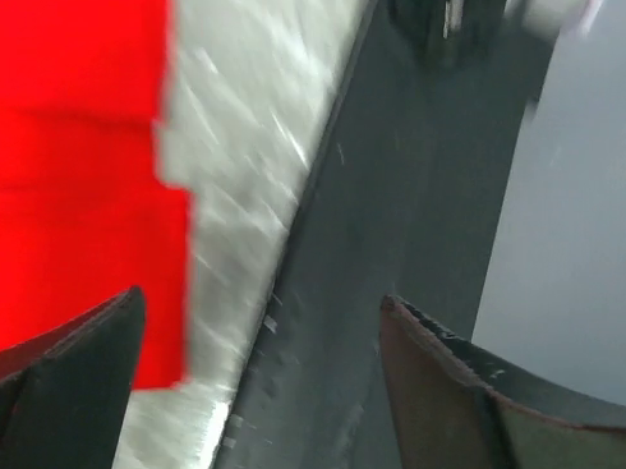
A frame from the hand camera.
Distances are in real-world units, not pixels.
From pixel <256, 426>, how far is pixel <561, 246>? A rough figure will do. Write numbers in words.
Twenty-two centimetres.
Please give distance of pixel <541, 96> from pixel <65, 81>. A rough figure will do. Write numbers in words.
Twenty-nine centimetres.
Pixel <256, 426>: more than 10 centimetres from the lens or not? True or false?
True.
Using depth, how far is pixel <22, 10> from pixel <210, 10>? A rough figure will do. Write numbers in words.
Ten centimetres.
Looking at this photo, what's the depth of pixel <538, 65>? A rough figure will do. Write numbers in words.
Thirty-four centimetres.
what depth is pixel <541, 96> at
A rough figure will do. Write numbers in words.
Thirty-three centimetres.
